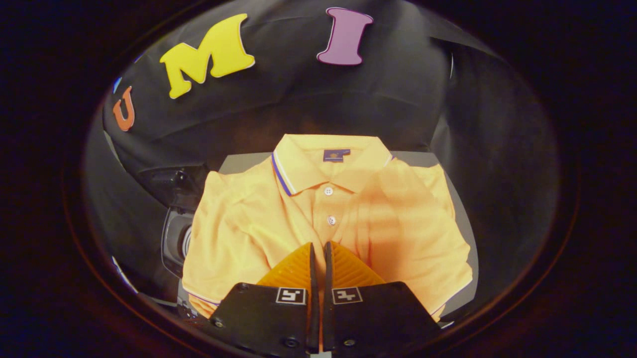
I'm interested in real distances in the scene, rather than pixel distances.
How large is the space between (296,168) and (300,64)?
0.399 meters

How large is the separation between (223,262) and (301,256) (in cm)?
9.5

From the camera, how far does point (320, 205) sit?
16.3 cm

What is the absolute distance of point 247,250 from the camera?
0.430 feet

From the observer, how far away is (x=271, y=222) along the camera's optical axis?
0.151 m

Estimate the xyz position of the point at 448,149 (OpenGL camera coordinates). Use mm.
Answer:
(416, 120, -399)

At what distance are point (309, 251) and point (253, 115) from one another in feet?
1.758

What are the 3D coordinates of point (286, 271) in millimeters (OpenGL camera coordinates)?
(-24, -69, -88)

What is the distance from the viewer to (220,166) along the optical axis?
676mm

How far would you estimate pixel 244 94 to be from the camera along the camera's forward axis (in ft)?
1.308

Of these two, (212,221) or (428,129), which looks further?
(428,129)

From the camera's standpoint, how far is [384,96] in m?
0.405

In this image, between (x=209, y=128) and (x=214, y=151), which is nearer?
(x=209, y=128)

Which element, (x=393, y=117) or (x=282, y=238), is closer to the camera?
(x=282, y=238)

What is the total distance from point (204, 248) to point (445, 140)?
0.656 m

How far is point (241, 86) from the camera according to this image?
370 millimetres

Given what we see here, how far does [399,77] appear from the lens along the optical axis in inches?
13.24

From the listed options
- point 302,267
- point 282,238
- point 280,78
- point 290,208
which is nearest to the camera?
point 302,267

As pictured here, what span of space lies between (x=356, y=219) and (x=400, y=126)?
479 millimetres

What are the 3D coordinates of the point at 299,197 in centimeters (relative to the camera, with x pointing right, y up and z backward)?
(-2.5, -1.9, -16.9)

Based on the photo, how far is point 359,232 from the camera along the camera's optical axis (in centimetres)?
13.9

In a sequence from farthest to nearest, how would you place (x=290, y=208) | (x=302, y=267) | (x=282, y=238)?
(x=290, y=208) → (x=282, y=238) → (x=302, y=267)

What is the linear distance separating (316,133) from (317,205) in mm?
449
